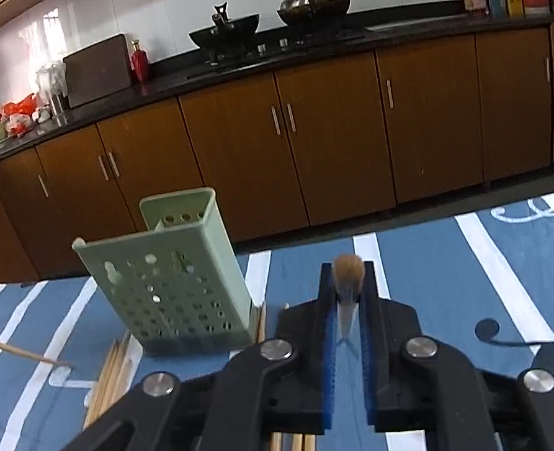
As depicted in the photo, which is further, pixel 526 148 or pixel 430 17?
pixel 430 17

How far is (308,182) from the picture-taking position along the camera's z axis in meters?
1.527

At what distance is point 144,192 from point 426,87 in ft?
4.023

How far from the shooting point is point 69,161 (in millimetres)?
1493

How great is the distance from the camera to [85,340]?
41.7 centimetres

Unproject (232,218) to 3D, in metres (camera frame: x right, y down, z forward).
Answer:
(-0.190, -0.026, 1.616)

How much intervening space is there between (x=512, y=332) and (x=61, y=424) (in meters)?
0.442

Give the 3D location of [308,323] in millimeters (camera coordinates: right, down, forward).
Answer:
(7, 26, 98)

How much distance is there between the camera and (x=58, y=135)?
1.436 meters

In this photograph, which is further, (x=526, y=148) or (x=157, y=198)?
(x=526, y=148)

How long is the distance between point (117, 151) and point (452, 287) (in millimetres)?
1448

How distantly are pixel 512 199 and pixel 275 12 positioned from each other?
1448 millimetres

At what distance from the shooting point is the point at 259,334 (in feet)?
1.193

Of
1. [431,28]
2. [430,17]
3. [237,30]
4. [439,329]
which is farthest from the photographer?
[430,17]

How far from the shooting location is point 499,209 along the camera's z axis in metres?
0.430

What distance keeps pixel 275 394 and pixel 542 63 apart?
1.738 metres

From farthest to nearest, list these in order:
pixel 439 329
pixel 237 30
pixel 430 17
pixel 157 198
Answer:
pixel 430 17 → pixel 237 30 → pixel 157 198 → pixel 439 329

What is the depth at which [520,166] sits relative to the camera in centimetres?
146.6

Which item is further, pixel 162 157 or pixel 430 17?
pixel 430 17

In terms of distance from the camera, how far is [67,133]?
1431mm

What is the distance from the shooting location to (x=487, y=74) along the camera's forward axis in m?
1.267

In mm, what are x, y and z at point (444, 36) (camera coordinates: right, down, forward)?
(615, -709, 1209)

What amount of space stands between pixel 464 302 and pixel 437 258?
0.252ft
